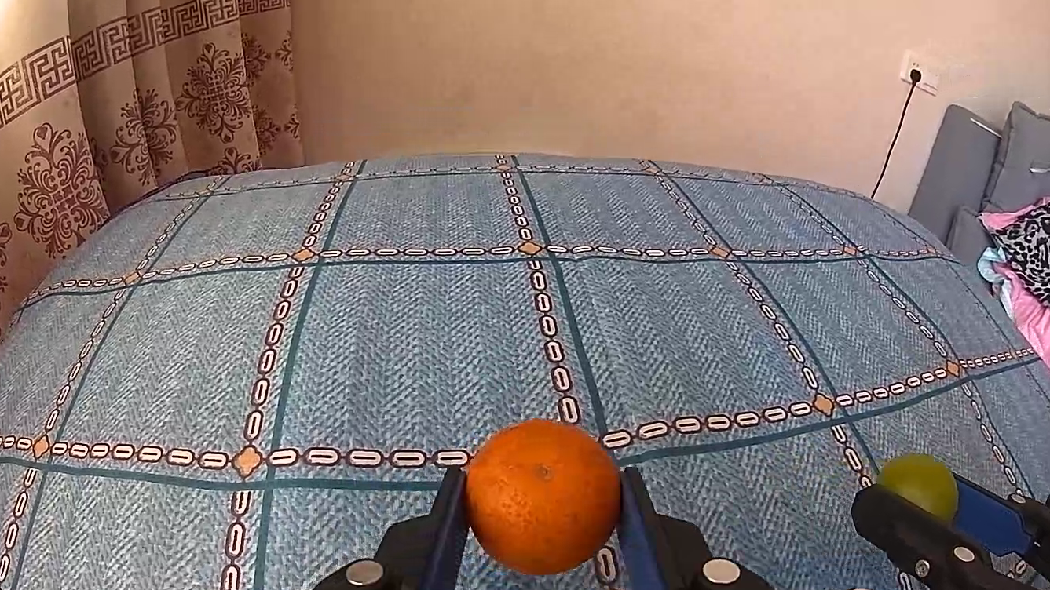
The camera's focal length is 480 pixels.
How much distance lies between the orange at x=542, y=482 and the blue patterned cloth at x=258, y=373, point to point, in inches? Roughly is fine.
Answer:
6 inches
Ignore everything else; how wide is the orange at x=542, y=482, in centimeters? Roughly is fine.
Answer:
4 centimeters
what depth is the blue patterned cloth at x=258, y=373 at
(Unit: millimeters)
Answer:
187 millimeters
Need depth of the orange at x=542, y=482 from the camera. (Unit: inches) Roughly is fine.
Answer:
4 inches
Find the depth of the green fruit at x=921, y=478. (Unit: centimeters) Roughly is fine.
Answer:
12 centimeters
